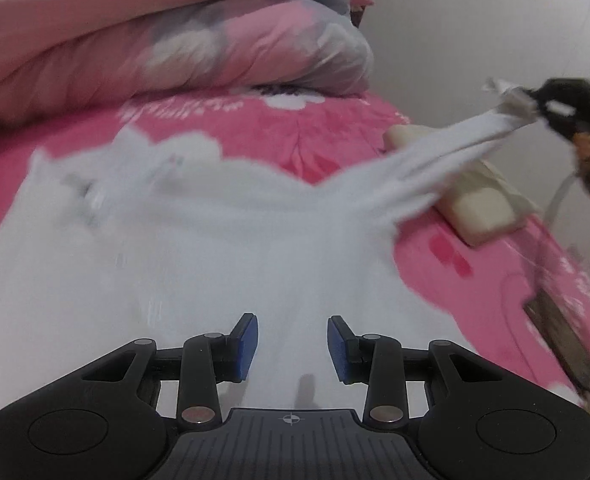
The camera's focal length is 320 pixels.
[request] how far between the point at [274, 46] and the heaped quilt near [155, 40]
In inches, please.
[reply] 8.6
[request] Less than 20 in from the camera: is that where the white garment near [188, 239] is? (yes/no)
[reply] Yes.
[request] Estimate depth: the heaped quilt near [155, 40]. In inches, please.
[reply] 14.8
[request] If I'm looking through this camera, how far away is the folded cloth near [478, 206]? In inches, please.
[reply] 16.1
